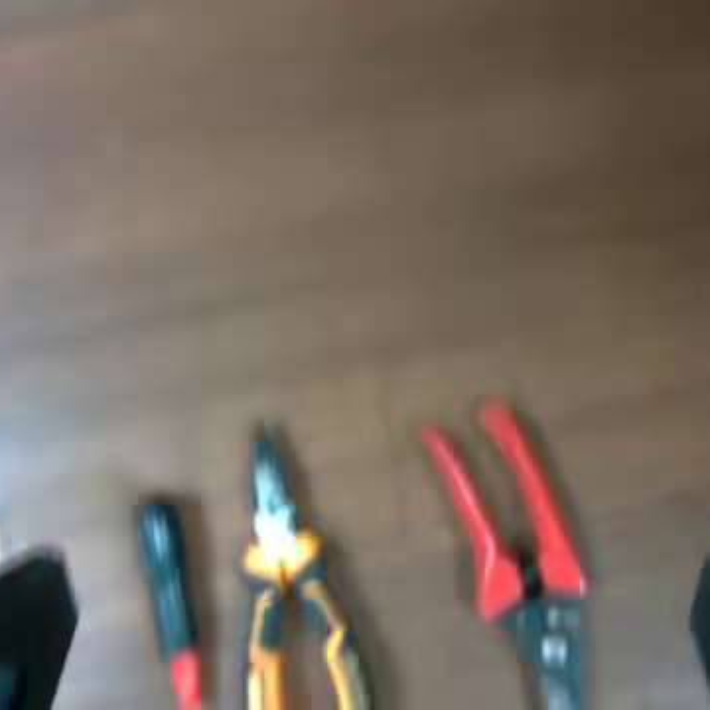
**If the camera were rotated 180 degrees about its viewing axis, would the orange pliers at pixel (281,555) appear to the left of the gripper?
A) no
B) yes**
A)

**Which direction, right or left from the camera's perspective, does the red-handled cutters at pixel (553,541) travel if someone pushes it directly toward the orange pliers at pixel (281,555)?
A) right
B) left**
B)

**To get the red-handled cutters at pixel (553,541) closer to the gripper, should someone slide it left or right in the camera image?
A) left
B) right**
A)

